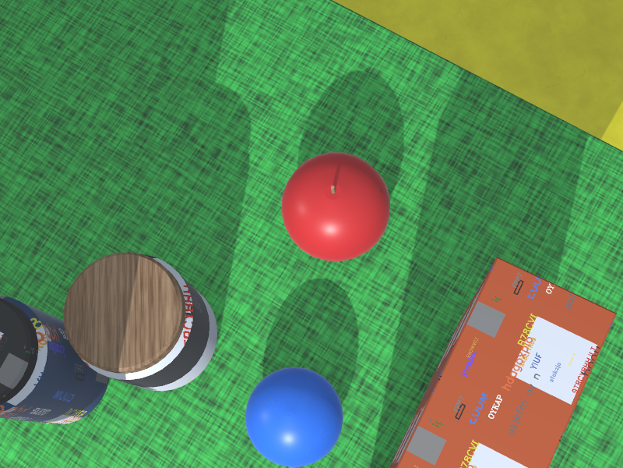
<question>The jar seen at column 139, row 322 — depth in centimetres? Digits only.</question>
<answer>53.6</answer>
<question>Compute the norm of the vector from the ball seen at column 293, row 416 to the jar seen at column 139, row 322. In centimetres, please. Digits only.</question>
<answer>11.7</answer>
<question>Between the spot at pixel column 604, row 317 and the ball seen at column 293, row 416, what's closest to the camera?</question>
<answer>spot at pixel column 604, row 317</answer>
<question>Estimate the distance between the camera and the spot at pixel column 93, row 398. In centimetres, please. Digits only.</question>
<answer>61.8</answer>
<question>Am I right that the spot at pixel column 207, row 300 is closer to the camera than the spot at pixel column 312, row 413, or not? Write 1 for yes and 0 for no.</question>
<answer>0</answer>
<question>What's the depth to the spot at pixel column 47, row 150 in centimetres? Digits only.</question>
<answer>69.3</answer>
<question>For this image, is the spot at pixel column 608, row 459 less than 35 cm away from the camera? Write 1 for yes and 0 for no.</question>
<answer>0</answer>
<question>Give the depth of the spot at pixel column 223, row 361 relative to the camera. In centimetres, please. Digits only.</question>
<answer>64.0</answer>
